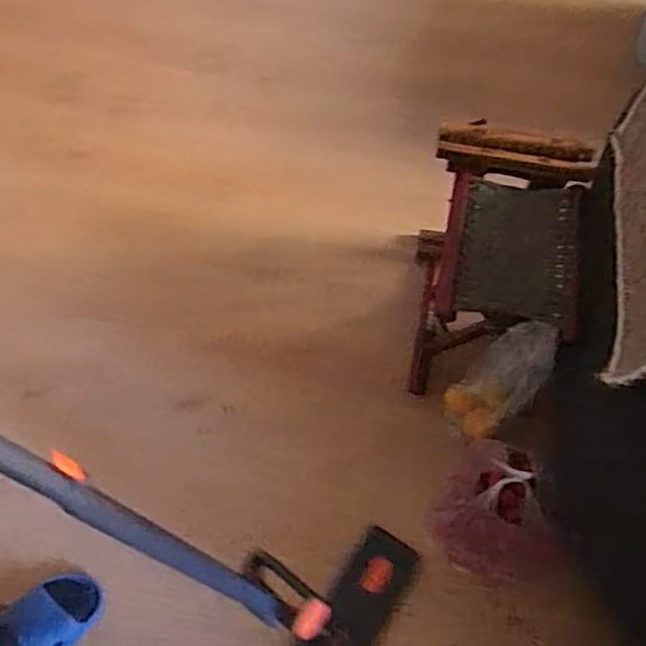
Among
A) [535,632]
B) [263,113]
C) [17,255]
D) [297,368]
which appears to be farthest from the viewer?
[263,113]

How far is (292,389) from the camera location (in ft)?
4.43

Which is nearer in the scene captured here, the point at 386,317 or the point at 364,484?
the point at 364,484

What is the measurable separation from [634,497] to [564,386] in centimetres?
20.8

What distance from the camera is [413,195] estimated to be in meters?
1.63

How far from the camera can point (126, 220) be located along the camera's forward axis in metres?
1.54

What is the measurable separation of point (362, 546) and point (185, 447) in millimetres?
376

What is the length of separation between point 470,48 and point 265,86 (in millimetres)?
564

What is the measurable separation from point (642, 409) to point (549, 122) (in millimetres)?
942

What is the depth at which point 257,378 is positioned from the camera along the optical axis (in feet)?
4.47

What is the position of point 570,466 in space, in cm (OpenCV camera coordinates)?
(41.9, 24.3, 115.9)

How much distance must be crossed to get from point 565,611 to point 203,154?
4.045 feet

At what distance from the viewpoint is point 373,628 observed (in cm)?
112.9

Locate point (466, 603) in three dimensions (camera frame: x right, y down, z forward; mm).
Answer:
(245, 478, 1168)

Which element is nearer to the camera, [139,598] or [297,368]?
[139,598]

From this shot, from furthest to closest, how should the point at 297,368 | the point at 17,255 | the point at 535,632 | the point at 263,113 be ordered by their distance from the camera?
1. the point at 263,113
2. the point at 17,255
3. the point at 297,368
4. the point at 535,632

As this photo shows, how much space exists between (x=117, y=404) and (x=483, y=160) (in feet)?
2.75

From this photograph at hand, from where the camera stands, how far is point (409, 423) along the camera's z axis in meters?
1.30

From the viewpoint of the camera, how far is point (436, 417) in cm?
129.4

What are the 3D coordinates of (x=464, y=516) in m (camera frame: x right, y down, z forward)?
(0.248, 0.338, 1.197)

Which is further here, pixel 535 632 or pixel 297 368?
pixel 297 368

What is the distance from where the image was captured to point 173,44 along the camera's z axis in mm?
1843

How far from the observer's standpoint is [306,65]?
1.79m
